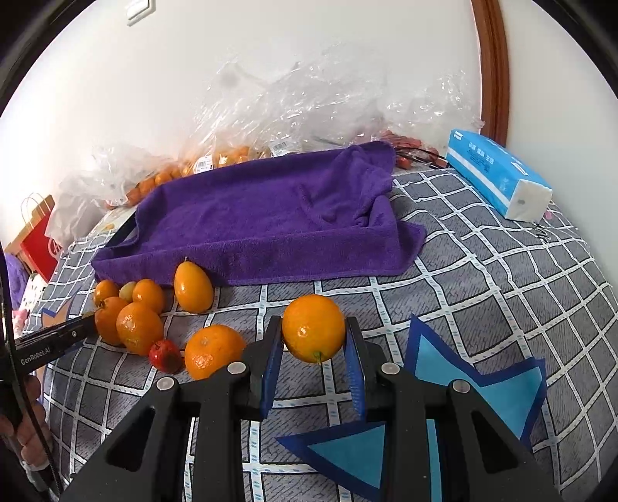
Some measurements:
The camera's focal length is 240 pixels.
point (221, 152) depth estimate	0.388 m.
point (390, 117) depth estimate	0.376 m.
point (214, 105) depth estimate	0.352 m.
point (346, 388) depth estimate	0.119 m.
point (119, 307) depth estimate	0.147 m.
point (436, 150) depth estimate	0.344 m.
